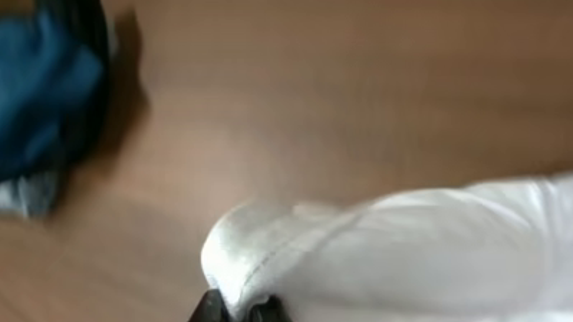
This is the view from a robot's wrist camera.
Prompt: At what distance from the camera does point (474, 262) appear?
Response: 292 millimetres

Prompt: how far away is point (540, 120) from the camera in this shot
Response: 349 millimetres

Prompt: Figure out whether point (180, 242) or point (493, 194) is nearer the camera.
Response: point (493, 194)

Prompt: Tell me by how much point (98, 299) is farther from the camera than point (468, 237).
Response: 135 millimetres

